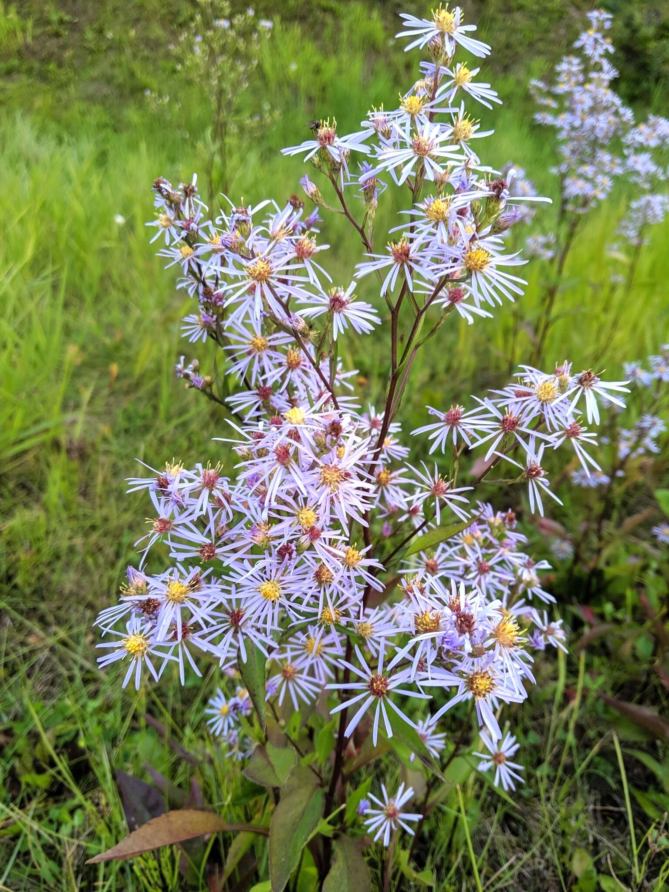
Query: wondering how long the flower cluster @ (585,117) is
In mm, please. Just the number.
Result: 149
Query: What distance separates the pale purple aster flower @ (372,694) from the flower cluster @ (585,117), in mm? Just the number.
Result: 482
Query: Would you mind estimating how wide the aster flower @ (475,690) is, in mm? Just the number.
Result: 28
